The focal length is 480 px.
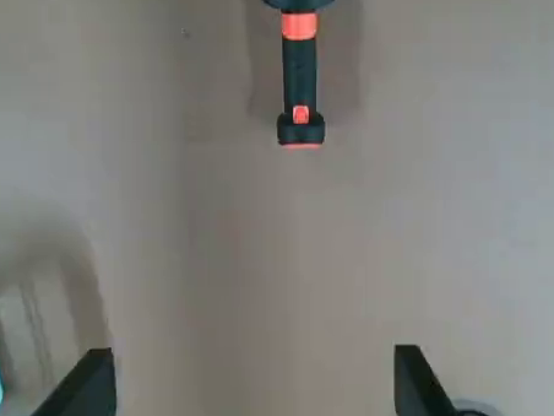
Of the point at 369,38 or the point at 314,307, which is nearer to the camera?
the point at 369,38

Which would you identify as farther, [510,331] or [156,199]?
[510,331]

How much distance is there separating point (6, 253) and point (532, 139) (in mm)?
631

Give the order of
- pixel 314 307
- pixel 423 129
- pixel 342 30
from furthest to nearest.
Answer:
pixel 314 307 > pixel 423 129 > pixel 342 30

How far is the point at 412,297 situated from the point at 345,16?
0.340 m

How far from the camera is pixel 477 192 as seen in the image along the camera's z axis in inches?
21.18

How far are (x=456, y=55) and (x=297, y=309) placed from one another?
1.141 feet

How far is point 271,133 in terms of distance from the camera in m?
0.523

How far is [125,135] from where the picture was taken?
0.530 meters

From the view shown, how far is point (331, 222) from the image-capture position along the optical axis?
1.827 ft

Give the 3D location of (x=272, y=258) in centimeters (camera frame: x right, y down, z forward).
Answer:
(-0.5, 6.0, 57.5)

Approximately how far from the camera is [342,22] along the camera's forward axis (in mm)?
480

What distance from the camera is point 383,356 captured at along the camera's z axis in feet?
2.025

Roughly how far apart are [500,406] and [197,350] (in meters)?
0.409

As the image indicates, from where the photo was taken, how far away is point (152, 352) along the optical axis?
0.626 m

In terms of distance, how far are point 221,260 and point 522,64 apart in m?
0.402

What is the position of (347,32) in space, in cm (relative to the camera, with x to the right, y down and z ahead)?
(7.3, -18.3, 48.3)

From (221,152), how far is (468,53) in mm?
287

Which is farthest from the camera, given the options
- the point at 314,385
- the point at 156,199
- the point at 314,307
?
the point at 314,385

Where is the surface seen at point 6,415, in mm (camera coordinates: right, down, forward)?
(-370, 283, 667)

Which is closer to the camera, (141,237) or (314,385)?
(141,237)

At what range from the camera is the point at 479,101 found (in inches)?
19.81

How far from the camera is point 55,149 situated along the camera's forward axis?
0.538 metres
